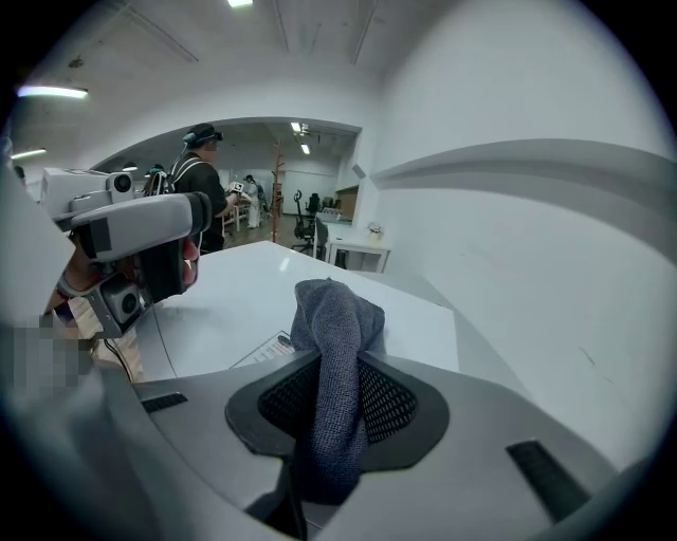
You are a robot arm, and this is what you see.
(1) Okay, how far behind the surface at column 392, row 299 does the surface at column 453, row 232 sit? Answer in m. A rough figure will do. Return JSON.
Solution: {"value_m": 0.52}
(2) Judging by depth only, is the cloth located at column 336, row 318 nearer to the viewer than the surface at column 328, row 397? Return JSON.
Solution: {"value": false}
(3) From the camera's viewpoint, is the surface at column 399, row 196 closer in than the surface at column 371, row 372? Return JSON.
Solution: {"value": false}
(4) How far is the surface at column 332, row 402 from me, looking through this camera? Answer in m. A rough figure will do. Return JSON.
Solution: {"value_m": 0.08}
(5) What's the camera depth reading for the surface at column 443, row 205? Answer in m. A rough figure will do. Return JSON.
Solution: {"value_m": 0.83}
(6) Please determine how far apart the surface at column 371, row 372 and the cloth located at column 336, row 318 are. Answer in m. A rough figure will do. Return JSON.
Solution: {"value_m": 0.04}
